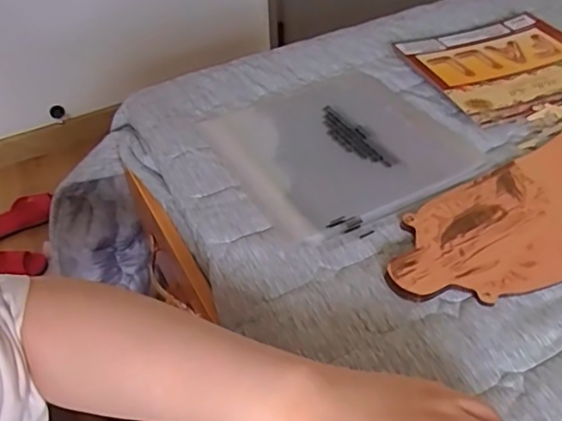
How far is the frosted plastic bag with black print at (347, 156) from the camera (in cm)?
54.9
